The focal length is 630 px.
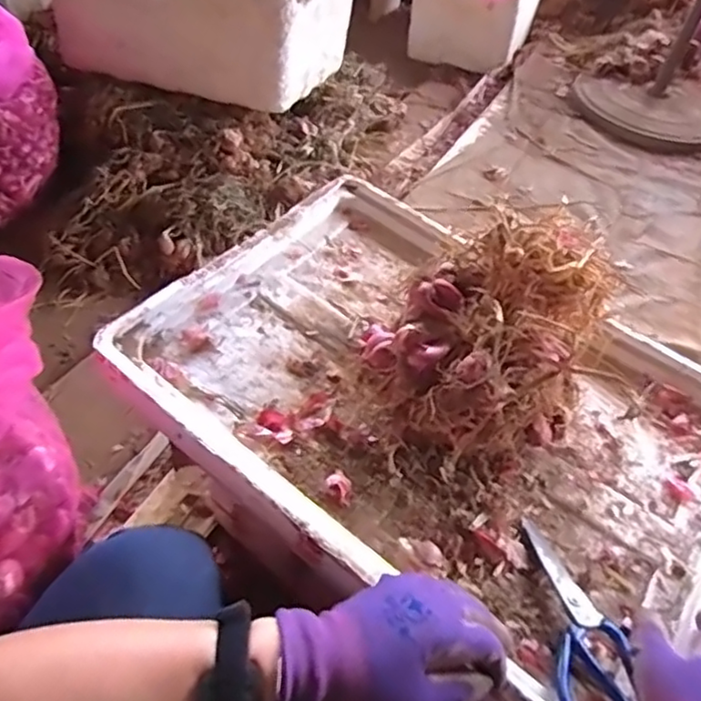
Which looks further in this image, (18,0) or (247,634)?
(18,0)

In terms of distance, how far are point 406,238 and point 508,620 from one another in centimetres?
43.8

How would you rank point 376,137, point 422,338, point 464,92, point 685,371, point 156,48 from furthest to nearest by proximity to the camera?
point 464,92, point 376,137, point 156,48, point 685,371, point 422,338

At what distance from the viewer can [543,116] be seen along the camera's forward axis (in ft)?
5.58

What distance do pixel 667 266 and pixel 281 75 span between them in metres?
0.89

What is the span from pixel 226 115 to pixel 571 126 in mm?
927

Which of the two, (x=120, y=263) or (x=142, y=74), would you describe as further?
(x=142, y=74)

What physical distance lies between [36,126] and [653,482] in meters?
1.16

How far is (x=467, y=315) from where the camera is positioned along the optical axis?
584 millimetres

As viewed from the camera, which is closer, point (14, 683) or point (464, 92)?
point (14, 683)

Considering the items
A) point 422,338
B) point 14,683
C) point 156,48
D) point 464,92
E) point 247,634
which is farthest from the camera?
point 464,92

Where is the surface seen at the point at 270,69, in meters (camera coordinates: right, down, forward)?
(-0.162, -0.572, 1.235)

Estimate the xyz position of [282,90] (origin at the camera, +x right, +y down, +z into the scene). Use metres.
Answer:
(-0.142, -0.545, 1.277)

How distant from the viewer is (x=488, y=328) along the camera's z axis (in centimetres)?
54.5

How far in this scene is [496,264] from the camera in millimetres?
565

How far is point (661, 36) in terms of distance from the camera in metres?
1.81

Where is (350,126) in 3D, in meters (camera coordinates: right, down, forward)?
(-0.002, -0.538, 1.472)

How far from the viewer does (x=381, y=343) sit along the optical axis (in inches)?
23.20

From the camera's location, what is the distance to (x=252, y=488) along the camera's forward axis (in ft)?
1.70

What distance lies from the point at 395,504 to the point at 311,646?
0.18 metres

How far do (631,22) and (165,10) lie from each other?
1.46 meters

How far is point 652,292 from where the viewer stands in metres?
1.29

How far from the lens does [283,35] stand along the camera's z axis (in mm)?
1189
